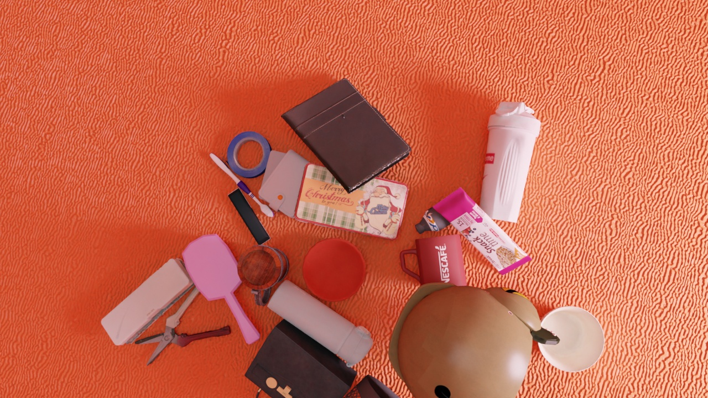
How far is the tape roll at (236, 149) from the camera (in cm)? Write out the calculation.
Opposite edges: (249, 131), (249, 178)
Actual span parallel to the image plane ≈ 9.6 cm
Apparent span = 178 - 131 = 47 px
Focal length ≈ 510 px
Depth = focal length * actual span / apparent span = 510 * 9.6 / 47 = 104.2 cm
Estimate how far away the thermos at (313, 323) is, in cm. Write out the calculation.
Opposite edges: (277, 288), (367, 354)
Actual span parallel to the image plane ≈ 21.3 cm
Apparent span = sqrt((367 - 277)^2 + (354 - 288)^2) = 112 px
Depth = focal length * actual span / apparent span = 510 * 21.3 / 112 = 97.0 cm
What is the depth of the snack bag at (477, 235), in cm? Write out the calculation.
Opposite edges: (446, 197), (517, 267)
Actual span parallel to the image plane ≈ 18.5 cm
Apparent span = sqrt((517 - 446)^2 + (267 - 197)^2) = 100 px
Depth = focal length * actual span / apparent span = 510 * 18.5 / 100 = 94.3 cm
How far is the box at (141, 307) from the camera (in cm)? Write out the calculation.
Opposite edges: (109, 337), (185, 269)
Actual span parallel to the image plane ≈ 20.2 cm
Apparent span = sqrt((185 - 109)^2 + (337 - 269)^2) = 102 px
Depth = focal length * actual span / apparent span = 510 * 20.2 / 102 = 101.0 cm
